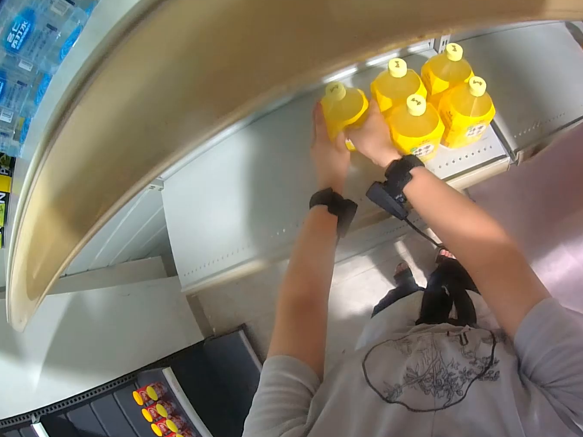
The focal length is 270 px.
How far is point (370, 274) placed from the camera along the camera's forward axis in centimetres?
126.3

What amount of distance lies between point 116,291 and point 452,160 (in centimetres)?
149.6

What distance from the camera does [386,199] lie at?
1.206ft

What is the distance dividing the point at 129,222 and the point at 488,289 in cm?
116.2

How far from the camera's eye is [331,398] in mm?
204

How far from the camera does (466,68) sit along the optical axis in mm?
342

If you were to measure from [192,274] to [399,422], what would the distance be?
64.4 cm

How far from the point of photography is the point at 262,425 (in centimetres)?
19.2

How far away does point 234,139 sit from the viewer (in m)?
0.66

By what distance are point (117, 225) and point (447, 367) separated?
44.35 inches

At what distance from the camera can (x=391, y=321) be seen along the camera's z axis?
1.332 ft

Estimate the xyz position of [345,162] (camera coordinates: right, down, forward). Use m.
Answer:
(0.089, -0.095, 0.438)

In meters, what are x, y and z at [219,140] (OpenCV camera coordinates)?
(-0.199, -0.206, 0.676)

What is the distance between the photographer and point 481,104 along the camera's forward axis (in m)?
0.32

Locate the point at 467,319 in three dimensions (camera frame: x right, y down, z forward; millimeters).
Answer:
(267, 161, 326)

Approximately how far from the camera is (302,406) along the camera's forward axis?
0.21 metres

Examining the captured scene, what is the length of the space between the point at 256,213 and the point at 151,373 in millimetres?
910

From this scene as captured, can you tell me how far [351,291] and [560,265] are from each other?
3.152ft
